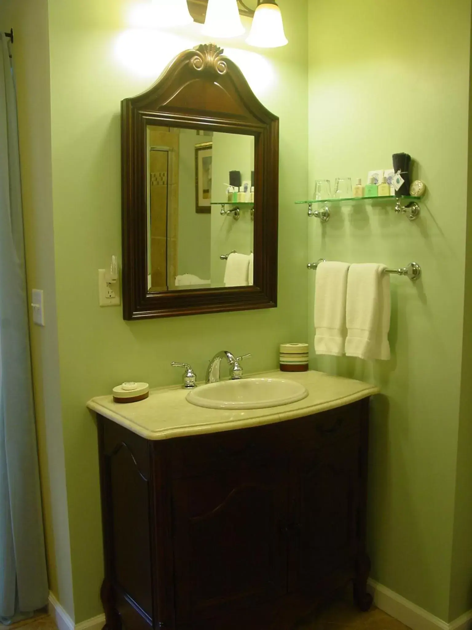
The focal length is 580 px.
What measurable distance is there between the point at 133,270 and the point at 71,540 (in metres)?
0.93

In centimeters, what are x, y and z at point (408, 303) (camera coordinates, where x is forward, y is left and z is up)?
(203, -60, 4)

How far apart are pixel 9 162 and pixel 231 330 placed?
3.27ft

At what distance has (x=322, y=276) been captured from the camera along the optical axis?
2213 mm

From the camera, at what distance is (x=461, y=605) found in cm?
202

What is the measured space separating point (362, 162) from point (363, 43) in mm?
427

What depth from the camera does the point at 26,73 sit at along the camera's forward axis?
6.39 ft

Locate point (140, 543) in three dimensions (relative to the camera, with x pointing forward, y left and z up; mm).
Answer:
(1758, 290, -689)

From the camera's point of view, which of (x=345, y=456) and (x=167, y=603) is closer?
(x=167, y=603)

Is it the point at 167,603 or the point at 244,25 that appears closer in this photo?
the point at 167,603

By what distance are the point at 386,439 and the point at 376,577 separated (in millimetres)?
543

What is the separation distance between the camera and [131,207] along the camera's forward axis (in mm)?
1942

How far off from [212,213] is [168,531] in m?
1.12

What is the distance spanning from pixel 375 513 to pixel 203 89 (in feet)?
5.53

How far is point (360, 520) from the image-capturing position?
213cm

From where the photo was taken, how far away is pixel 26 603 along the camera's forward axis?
2135 millimetres

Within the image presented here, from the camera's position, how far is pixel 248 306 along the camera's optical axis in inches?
89.2

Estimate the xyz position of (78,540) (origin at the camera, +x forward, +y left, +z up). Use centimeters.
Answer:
(197, 53, -77)

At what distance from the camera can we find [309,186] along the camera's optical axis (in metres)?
2.43

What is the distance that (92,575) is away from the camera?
6.56ft

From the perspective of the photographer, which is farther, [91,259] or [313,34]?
[313,34]
